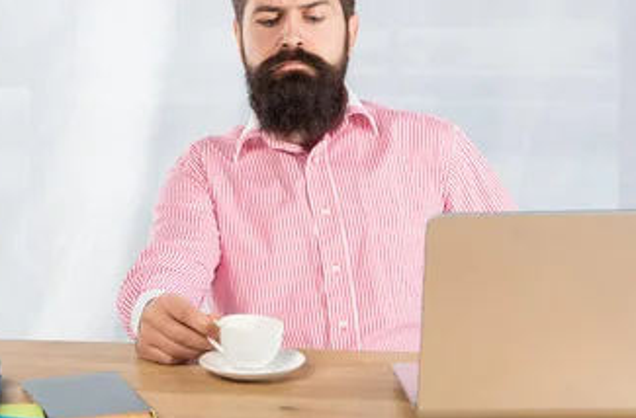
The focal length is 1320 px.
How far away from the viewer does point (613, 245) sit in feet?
4.72

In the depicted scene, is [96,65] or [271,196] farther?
[96,65]

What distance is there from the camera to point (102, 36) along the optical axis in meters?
3.30

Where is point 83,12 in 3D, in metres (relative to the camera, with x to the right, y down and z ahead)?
(-0.59, -0.49, 3.29)

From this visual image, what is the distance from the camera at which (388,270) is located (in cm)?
239

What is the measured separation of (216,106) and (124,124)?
0.78 feet

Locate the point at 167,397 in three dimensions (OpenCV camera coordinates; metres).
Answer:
(-0.20, 0.25, 1.72)

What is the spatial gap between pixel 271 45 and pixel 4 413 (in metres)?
1.07

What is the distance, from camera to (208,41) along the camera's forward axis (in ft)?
10.8

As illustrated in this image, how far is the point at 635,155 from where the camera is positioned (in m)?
3.25

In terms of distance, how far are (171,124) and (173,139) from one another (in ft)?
0.13

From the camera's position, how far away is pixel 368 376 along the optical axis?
1805 millimetres

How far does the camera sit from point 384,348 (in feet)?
7.81

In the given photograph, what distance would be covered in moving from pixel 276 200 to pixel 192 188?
0.16 meters

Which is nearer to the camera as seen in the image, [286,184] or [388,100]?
[286,184]

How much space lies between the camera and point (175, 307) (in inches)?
74.3

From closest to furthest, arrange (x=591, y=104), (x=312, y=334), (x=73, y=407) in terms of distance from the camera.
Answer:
1. (x=73, y=407)
2. (x=312, y=334)
3. (x=591, y=104)

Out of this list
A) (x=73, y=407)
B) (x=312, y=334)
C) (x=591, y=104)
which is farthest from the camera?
(x=591, y=104)

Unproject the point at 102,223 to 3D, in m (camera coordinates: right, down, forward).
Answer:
(-0.55, 0.04, 3.38)

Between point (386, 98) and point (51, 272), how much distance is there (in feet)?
3.19

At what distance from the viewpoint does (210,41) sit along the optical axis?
10.8 feet

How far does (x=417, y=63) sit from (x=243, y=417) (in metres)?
1.76
